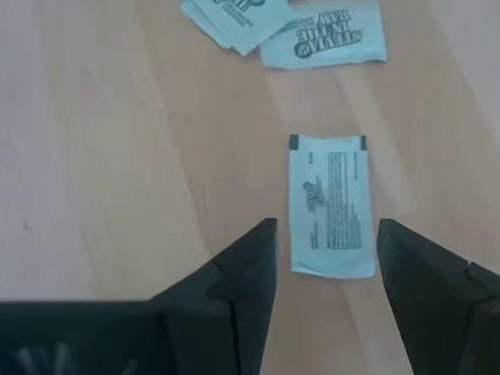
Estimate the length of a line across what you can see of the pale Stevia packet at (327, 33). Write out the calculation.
Real size: about 5.6 cm
Edges: (269, 39), (382, 29)
Size in pixels = sqrt((382 - 269)^2 + (39 - 29)^2) = 113 px
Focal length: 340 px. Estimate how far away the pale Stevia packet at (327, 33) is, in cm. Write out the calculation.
Distance from the camera = focal length * real size / size in pixels = 340 * 5.6 / 113 = 16.8 cm
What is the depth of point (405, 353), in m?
0.136
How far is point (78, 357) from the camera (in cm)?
3.5
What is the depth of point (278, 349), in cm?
13.4
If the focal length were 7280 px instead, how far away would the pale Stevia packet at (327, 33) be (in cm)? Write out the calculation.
Distance from the camera = focal length * real size / size in pixels = 7280 * 5.6 / 113 = 360.8 cm
